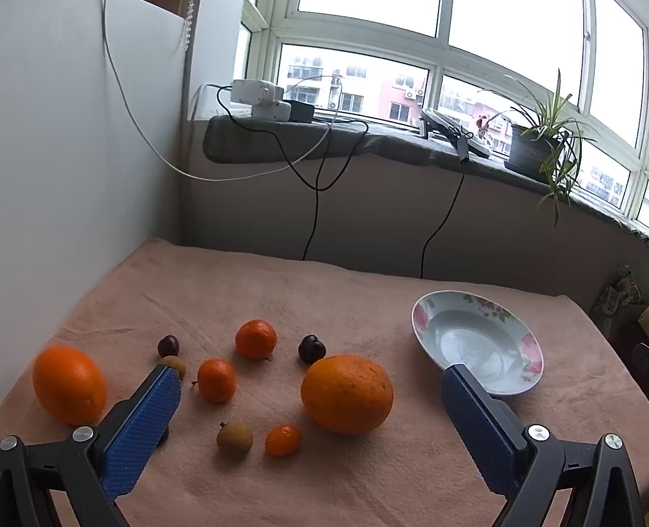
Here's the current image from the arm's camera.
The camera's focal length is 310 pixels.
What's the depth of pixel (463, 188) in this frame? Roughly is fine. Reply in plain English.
Pixel (463, 188) is at a depth of 55 centimetres.

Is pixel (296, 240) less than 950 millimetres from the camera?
Yes

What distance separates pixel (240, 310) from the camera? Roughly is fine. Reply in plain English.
The depth of pixel (240, 310) is 35 centimetres.

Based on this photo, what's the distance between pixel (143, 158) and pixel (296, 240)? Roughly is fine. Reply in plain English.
Between pixel (143, 158) and pixel (296, 240), the distance is 32 centimetres.

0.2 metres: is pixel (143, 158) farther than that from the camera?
Yes

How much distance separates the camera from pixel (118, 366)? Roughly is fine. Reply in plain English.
Pixel (118, 366) is at a depth of 24 centimetres.

